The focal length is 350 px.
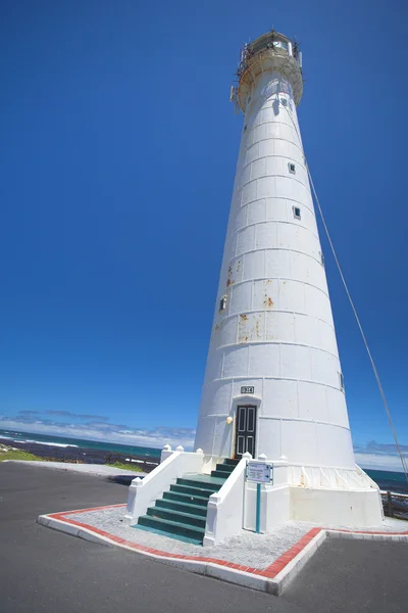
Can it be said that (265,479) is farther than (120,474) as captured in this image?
No

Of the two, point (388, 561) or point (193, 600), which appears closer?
point (193, 600)

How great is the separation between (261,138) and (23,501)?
51.2ft

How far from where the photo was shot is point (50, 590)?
4.34 m

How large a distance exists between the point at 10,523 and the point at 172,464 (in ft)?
12.5

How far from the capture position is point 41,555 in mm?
5496

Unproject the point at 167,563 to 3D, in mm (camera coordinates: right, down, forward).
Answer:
(-577, 4088, 5512)

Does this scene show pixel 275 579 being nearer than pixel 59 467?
Yes

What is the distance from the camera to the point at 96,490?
12.7 m

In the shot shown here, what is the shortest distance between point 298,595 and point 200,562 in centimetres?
147

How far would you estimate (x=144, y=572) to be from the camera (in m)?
5.10

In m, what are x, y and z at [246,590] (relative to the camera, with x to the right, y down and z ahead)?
(0.59, 3.91, 4.78)

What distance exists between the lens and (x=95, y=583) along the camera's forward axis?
4.61 meters

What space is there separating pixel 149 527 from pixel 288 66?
19489mm

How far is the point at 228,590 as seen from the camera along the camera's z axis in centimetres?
476

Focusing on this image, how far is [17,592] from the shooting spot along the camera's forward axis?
4242 mm

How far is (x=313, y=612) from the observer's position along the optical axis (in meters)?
4.30

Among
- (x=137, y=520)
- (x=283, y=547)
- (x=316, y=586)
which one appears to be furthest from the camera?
(x=137, y=520)

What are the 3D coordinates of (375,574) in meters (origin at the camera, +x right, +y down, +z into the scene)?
(2.85, 4.44, 5.74)

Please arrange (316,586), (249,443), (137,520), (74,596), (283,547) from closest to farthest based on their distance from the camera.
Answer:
(74,596), (316,586), (283,547), (137,520), (249,443)

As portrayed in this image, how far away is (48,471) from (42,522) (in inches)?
473

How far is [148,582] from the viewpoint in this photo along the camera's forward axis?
476 centimetres

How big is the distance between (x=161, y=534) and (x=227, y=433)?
3758mm
